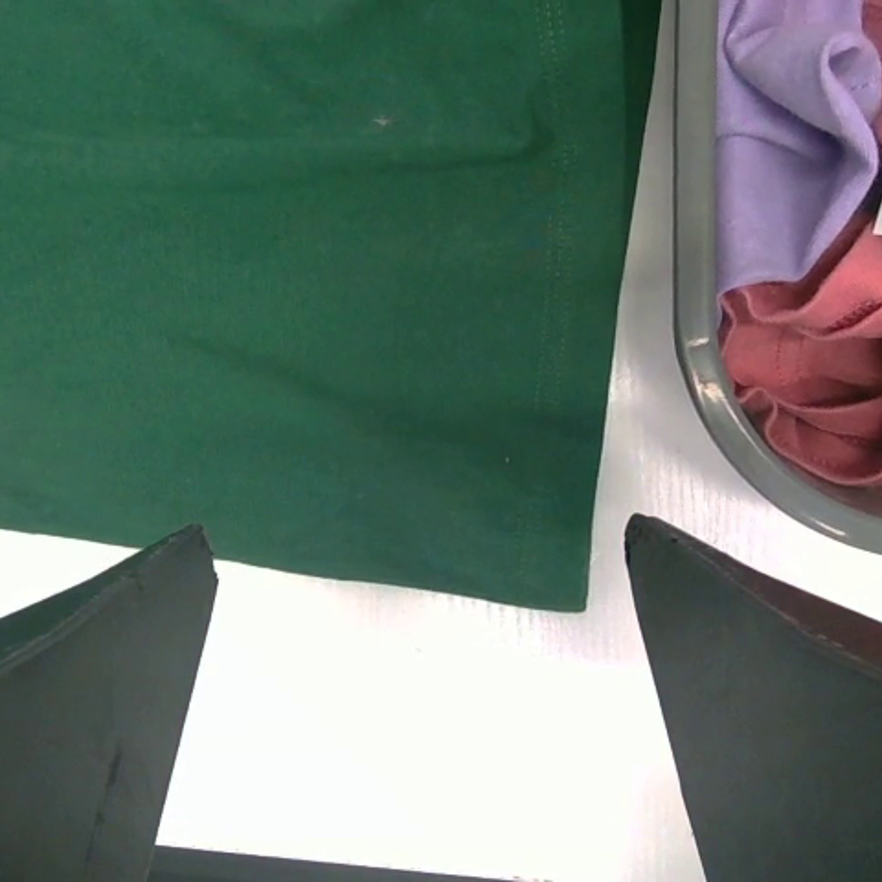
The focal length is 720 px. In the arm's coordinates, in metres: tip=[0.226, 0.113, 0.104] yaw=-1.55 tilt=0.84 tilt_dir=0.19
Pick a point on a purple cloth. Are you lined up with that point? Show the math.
Purple cloth: at (798, 63)
Spot straight below the gripper: (475, 487)
Gap right in the picture ~ 0.080 m
Gap up in the picture ~ 0.101 m
Picture right, in the arm's axes = (cos(yaw), sin(yaw)) = (cos(-1.55), sin(-1.55)) = (0.021, -1.000)
Picture up, in the arm's axes = (-sin(yaw), cos(yaw)) = (1.000, 0.021)
Move = gap right * picture right + gap up * picture up = 0.080 * (0.021, -1.000) + 0.101 * (1.000, 0.021) = (0.103, -0.078) m
Goal = tip + move = (0.226, 0.113) + (0.103, -0.078) = (0.329, 0.035) m
Length of the move = sqrt(0.103**2 + (-0.078)**2) = 0.129 m
Lined up (within 0.02 m)? 0.129 >= 0.02, so no
